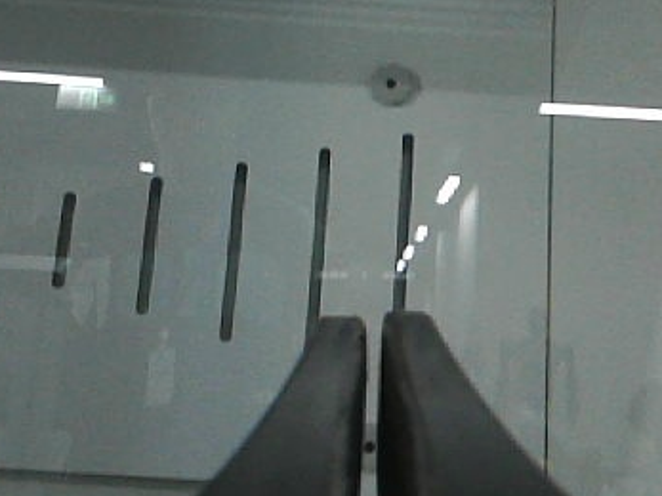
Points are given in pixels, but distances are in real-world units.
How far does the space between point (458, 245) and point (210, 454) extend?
374 mm

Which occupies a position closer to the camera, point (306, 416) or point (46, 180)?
point (306, 416)

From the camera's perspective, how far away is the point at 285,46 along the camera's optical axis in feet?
3.839

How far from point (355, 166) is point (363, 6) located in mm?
203

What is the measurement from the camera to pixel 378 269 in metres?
1.132

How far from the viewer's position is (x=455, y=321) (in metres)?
1.127

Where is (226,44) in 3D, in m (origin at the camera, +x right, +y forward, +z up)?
(-0.131, 1.169, 0.255)

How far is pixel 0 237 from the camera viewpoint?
1.128 m

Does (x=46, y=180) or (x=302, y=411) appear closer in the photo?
(x=302, y=411)

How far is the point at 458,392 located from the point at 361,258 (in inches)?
40.75

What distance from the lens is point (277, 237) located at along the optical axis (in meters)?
1.134

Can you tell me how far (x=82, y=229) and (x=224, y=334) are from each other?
208mm

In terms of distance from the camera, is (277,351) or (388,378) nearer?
(388,378)

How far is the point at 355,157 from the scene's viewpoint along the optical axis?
115.0 cm

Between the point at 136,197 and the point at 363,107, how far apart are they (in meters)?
0.296

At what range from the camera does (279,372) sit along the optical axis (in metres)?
1.117

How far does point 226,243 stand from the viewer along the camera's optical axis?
1133mm

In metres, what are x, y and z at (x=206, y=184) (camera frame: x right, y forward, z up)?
(-0.149, 1.142, 0.077)

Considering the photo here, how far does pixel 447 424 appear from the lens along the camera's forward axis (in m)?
0.091

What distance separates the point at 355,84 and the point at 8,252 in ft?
1.497

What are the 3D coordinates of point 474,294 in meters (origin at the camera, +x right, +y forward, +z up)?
(0.172, 1.131, -0.056)
